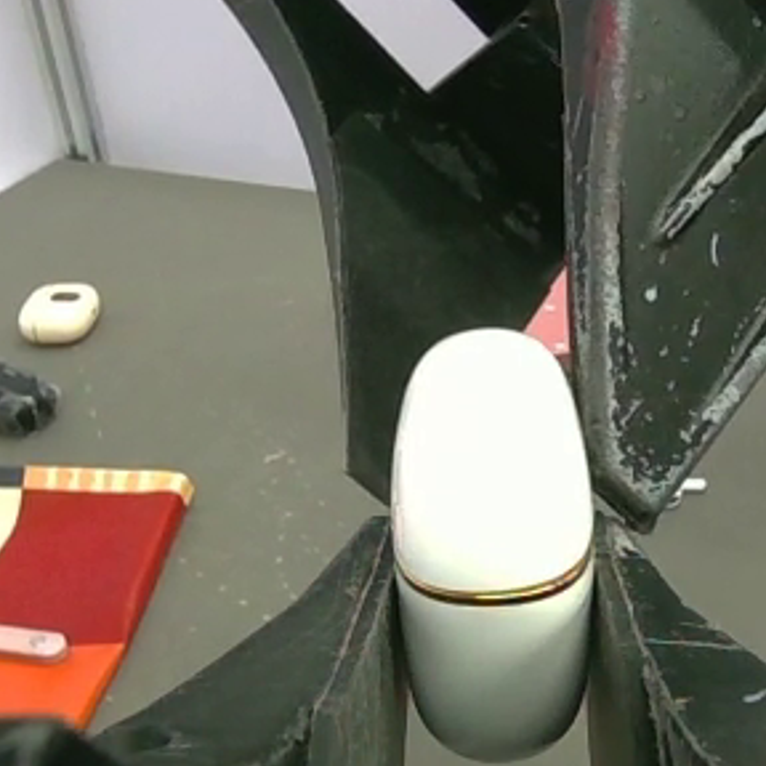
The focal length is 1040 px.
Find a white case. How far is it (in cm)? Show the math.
Pixel: (490, 477)
Edge pixels: (492, 328), (492, 762)
Span in the image = 762 − 328 = 434 px
Actual span ≈ 5.3 cm
Distance = focal length × actual span ÷ span in the image = 1040 × 5.3 ÷ 434 = 12.7 cm
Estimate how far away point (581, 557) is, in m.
0.12
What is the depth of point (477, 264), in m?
0.23
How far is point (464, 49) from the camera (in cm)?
81.4
